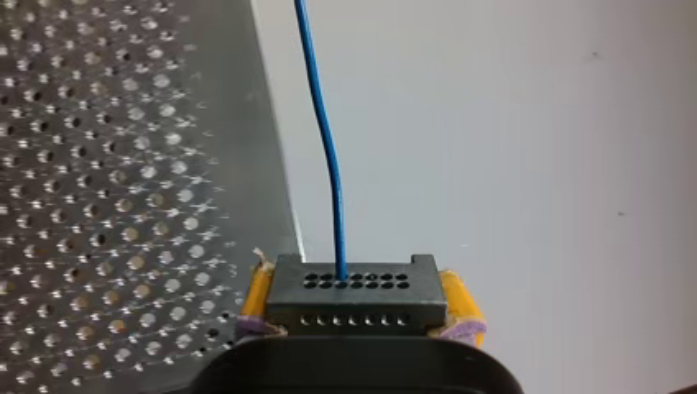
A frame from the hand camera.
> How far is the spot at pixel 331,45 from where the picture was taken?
Looks like 37.8cm.
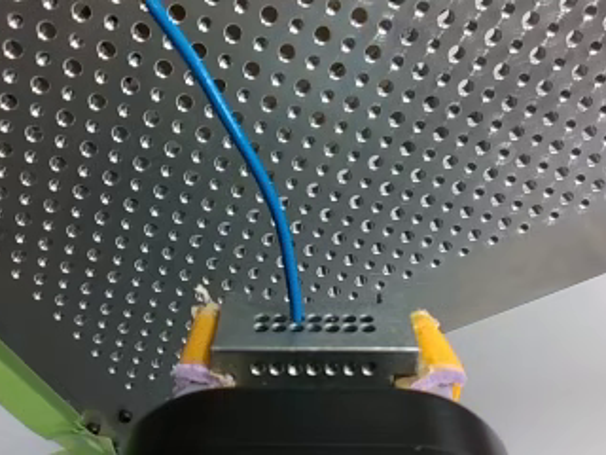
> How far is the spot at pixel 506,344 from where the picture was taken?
Looks like 43.5cm.
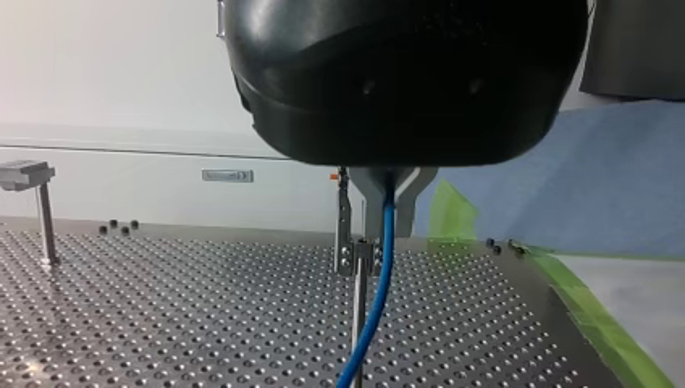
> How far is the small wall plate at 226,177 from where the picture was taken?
Looks like 114.0cm.
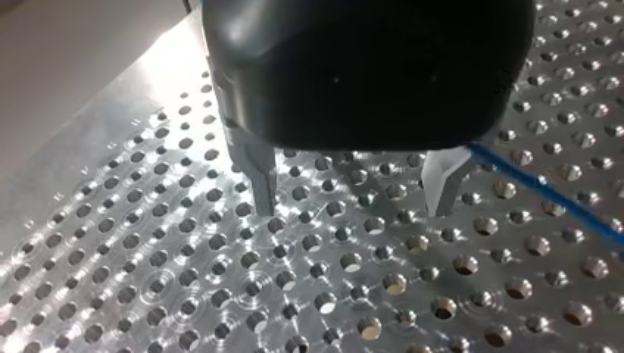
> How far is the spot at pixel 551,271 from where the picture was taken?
Looks like 16.7cm.
